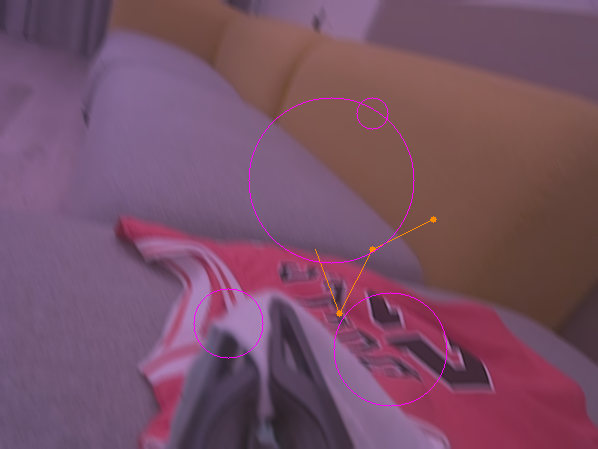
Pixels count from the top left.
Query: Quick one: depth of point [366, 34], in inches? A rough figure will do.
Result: 74
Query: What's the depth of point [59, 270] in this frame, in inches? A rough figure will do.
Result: 10
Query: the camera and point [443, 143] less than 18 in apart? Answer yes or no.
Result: No.
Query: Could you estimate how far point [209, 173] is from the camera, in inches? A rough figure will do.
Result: 25
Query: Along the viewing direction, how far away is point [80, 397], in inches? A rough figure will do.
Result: 7
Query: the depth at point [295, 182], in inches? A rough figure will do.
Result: 31
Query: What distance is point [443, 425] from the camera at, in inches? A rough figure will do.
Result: 10
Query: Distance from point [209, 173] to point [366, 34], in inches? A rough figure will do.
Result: 58
